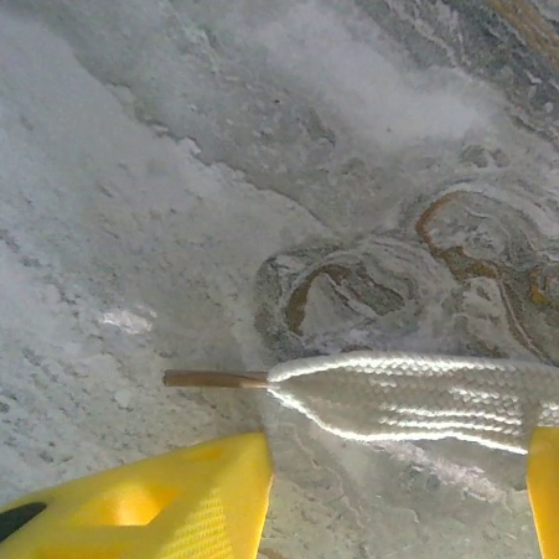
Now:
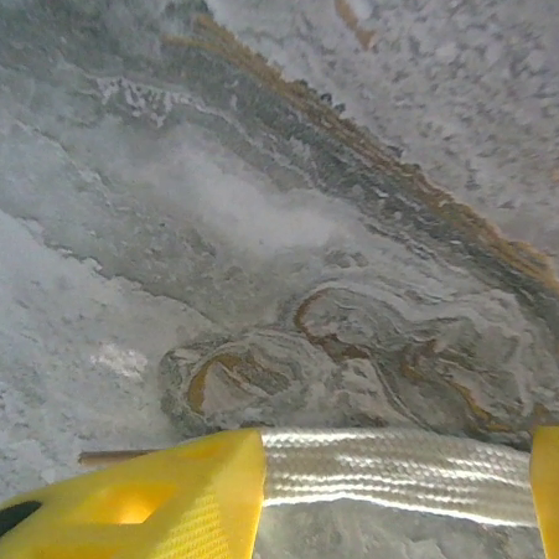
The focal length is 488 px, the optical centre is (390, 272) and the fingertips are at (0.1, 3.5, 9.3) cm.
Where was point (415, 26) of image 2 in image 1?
out of view
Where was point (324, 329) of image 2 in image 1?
[449, 239]
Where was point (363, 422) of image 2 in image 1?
[480, 351]
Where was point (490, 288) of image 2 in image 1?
out of view
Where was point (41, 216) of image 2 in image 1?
[134, 82]
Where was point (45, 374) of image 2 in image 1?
[125, 278]
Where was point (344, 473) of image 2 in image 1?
[456, 408]
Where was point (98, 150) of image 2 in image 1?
[208, 2]
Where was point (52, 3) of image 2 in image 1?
out of view
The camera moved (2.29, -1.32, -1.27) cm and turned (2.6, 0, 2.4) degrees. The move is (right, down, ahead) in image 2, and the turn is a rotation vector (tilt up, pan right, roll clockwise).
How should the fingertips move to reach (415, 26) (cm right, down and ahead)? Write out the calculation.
Match in image 1: out of view, so can't triangulate
Depth ~ 8.3 cm
Right of the camera = (x - centre x) * depth / focal length = (415 - 390) * 8.3 / 488 = 0.4 cm
Down from the camera = (y - centre y) * depth / focal length = (26 - 272) * 8.3 / 488 = -4.2 cm
Offset = (right, down, depth) - fingertips = (0.4, -4.2, 8.3) - (0.1, 3.5, 9.3) = (0.3, -7.7, -1.0) cm
Would closing now pinch that exact spot? no
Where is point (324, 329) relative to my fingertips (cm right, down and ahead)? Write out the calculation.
Match in image 1: (449, 239)
Lens distortion: small
Corrected for the turn = (449, 239) rotated by (-2.6, 0, -2.4) degrees = (448, 259)
Shift in x = 448 - 324 = 124 px
Pixels from centre = 448 - 390 = 58 px
Depth = (focal length * move right - pixels from centre * move ahead) / shift = (488 * 2.29 - 58 * (-1.27)) / 124 = (1117.52 - (-73.66)) / 124 = 1191.18 / 124 = 9.6 cm
Right of the camera = (x - centre x) * depth / focal length = (324 - 390) * 9.6 / 488 = -1.3 cm
Down from the camera = (y - centre y) * depth / focal length = (329 - 272) * 9.6 / 488 = 1.1 cm
Offset = (right, down, depth) - fingertips = (-1.3, 1.1, 9.6) - (0.1, 3.5, 9.3) = (-1.4, -2.4, 0.3) cm
Would closing now pinch that exact spot? no
